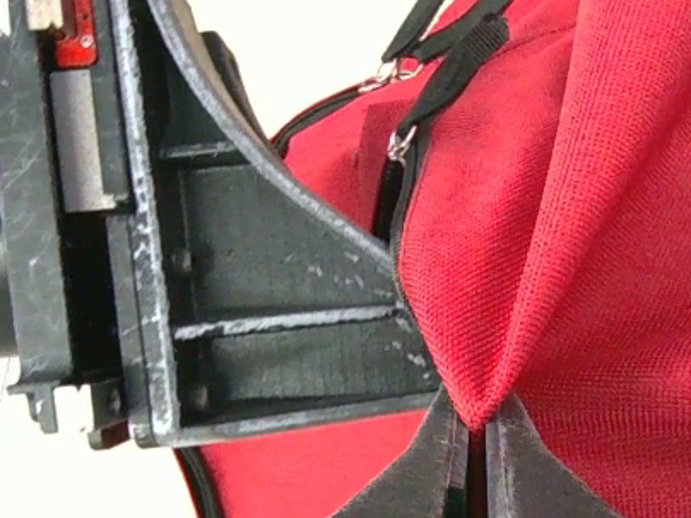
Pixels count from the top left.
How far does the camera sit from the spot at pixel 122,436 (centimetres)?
16.8 centimetres from the camera.
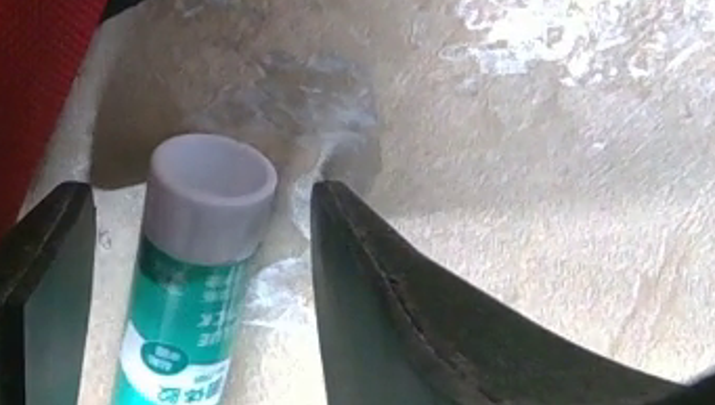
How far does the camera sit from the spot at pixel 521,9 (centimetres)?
13.5 centimetres from the camera.
